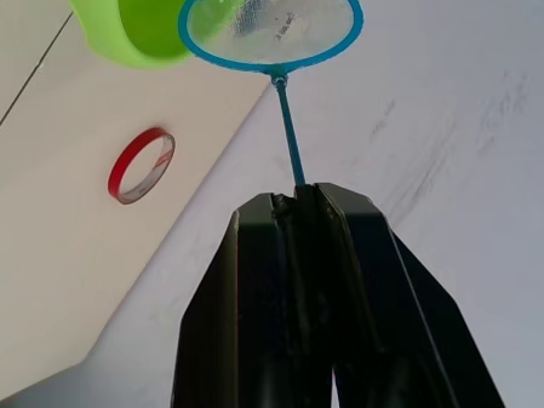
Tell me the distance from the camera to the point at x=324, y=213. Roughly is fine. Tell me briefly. Maybe 3 in.
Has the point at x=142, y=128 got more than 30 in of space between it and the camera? No.
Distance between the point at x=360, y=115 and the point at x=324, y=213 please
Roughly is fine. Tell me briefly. The distance is about 22 in.
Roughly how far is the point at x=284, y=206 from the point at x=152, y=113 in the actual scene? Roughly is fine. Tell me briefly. Approximately 14 in.
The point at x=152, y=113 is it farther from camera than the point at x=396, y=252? Yes.
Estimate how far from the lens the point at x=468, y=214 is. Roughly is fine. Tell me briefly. Depth: 24 in.
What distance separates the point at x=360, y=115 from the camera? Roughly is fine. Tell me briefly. 24 in, roughly.
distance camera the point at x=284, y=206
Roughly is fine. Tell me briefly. It's 3 in away.
